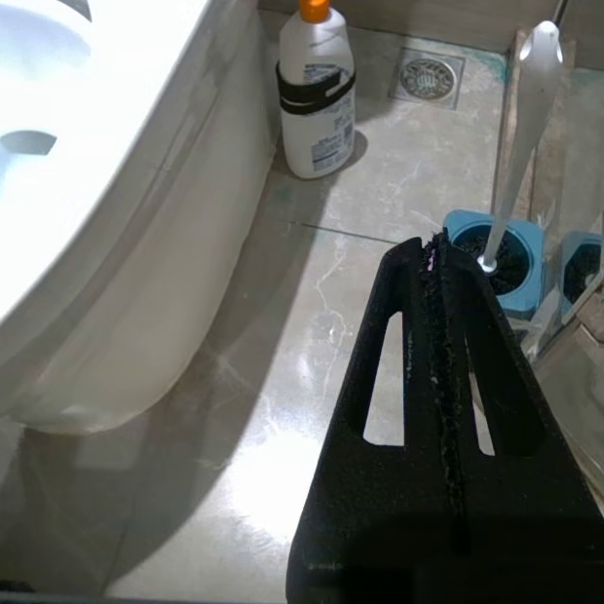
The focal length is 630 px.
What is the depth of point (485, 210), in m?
0.814
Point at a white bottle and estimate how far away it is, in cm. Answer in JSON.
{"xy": [318, 62], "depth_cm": 64.0}
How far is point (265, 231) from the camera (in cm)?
76.5
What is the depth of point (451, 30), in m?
0.895
